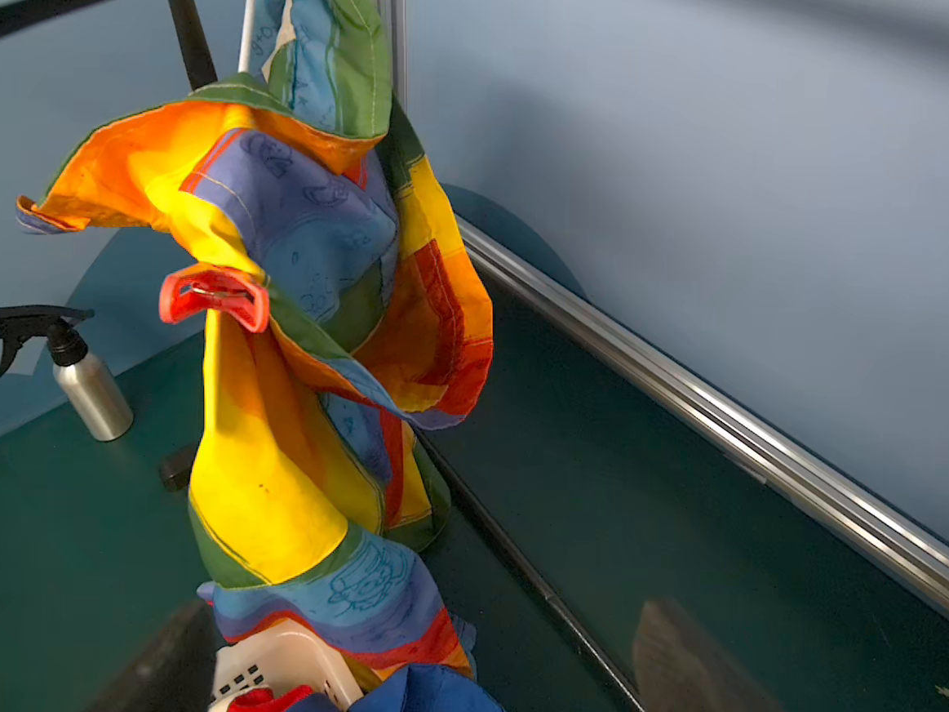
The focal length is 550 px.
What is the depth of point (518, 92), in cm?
65.0
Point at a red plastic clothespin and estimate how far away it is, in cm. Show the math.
Position in the image: (214, 300)
Edge pixels: (161, 290), (268, 302)
Size in the image = √((268 - 161)² + (302 - 290)²) = 108 px
Physical size ≈ 3.5 cm
Depth = focal length × physical size / size in the image = 550 × 3.5 / 108 = 17.8 cm
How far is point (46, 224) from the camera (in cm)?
23.2
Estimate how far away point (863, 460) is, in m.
0.52
